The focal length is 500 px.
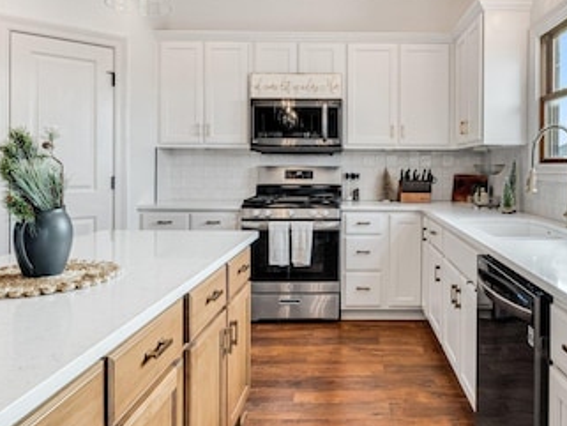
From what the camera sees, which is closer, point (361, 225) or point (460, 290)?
point (460, 290)

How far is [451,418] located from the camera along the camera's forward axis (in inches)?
97.3

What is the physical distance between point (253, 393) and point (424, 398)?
3.05 feet

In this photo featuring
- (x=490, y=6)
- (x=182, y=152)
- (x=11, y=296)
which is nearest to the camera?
(x=11, y=296)

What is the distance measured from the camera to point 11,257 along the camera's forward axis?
2008 millimetres

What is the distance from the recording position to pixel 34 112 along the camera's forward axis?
12.8 feet

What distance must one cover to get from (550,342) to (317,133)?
3085 millimetres

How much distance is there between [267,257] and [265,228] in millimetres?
222

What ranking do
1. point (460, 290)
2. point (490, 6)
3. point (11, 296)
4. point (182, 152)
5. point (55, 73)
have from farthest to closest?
point (182, 152) > point (55, 73) > point (490, 6) > point (460, 290) > point (11, 296)

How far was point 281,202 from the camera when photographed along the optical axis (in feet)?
13.8

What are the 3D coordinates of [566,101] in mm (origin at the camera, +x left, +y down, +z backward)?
(-1677, -656, -2690)

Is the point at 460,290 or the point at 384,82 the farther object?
the point at 384,82

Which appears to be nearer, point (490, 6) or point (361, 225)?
point (490, 6)

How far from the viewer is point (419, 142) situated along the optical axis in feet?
13.6

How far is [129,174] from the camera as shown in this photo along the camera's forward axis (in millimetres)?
4346

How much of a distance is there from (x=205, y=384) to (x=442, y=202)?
120 inches

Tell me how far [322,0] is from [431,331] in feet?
9.88

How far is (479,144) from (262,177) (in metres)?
2.05

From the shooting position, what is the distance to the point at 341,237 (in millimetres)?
4022

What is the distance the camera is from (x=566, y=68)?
2.67 m

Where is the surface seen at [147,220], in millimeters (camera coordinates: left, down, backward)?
(1054, 36, -4366)

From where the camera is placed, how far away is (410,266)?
3.93 meters

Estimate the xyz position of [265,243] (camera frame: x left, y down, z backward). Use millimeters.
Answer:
(106, 223, -4083)
